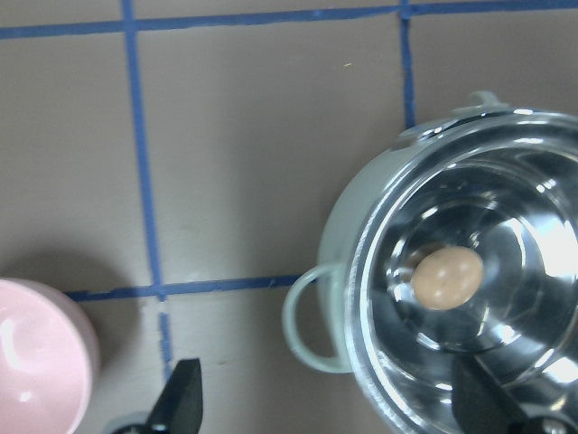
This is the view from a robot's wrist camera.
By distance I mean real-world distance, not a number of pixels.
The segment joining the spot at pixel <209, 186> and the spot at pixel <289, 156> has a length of 7.9 centimetres.
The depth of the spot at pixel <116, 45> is 37.6 centimetres.
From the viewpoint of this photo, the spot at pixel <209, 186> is 38.6 centimetres away.
